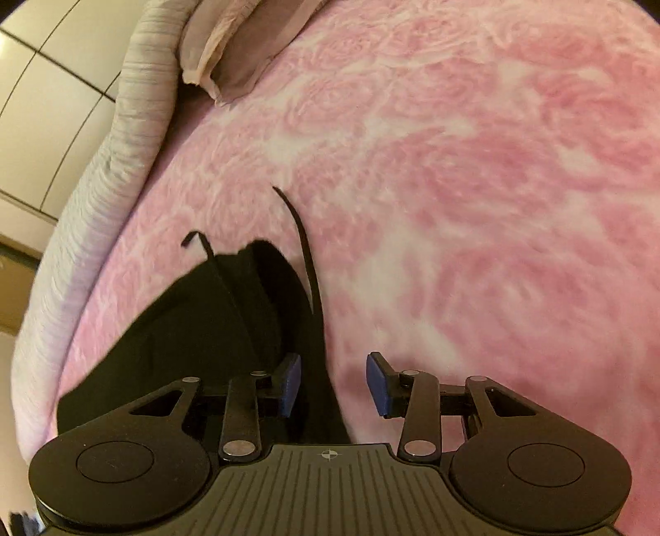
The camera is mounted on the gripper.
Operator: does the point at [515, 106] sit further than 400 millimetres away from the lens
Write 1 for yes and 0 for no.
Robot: 0
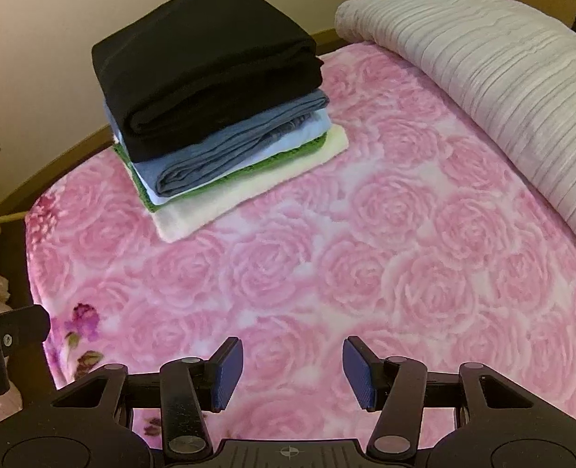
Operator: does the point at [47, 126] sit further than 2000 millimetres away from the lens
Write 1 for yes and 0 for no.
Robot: 0
